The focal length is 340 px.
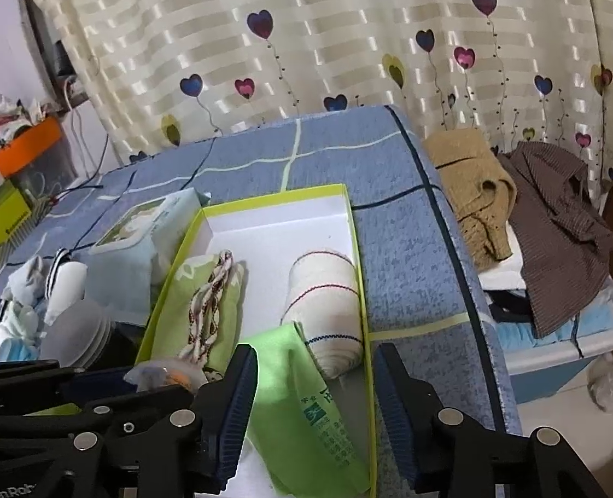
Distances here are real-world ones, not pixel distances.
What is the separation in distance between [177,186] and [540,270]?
0.577 m

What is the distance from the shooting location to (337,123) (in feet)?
1.604

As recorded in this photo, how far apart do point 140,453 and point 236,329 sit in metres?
0.161

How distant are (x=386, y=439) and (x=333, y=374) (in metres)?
0.044

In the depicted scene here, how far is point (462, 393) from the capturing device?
0.491 feet

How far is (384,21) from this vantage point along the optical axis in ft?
1.552

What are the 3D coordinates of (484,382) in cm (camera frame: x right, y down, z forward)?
(9.3, 6.9, 14.8)

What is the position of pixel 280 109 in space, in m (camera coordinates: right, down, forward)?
(-0.049, -0.263, 0.597)

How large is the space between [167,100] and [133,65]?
0.364 feet

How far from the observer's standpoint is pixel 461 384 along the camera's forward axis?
154 mm

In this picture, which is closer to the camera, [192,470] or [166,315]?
[192,470]

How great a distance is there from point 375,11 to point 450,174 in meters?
0.319

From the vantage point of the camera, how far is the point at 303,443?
0.137 metres

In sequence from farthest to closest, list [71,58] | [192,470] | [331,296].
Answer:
1. [71,58]
2. [331,296]
3. [192,470]

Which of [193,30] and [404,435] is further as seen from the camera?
[193,30]

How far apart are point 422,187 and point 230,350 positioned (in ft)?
0.699

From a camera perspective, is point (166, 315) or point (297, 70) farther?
point (297, 70)

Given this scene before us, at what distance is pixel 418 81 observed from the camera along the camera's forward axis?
0.521 m

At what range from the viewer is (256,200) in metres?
0.301

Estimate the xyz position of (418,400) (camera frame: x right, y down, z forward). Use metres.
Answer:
(0.030, 0.040, 0.080)

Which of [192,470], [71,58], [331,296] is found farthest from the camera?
[71,58]

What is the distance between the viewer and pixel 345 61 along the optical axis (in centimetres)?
53.2

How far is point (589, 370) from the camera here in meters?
0.602
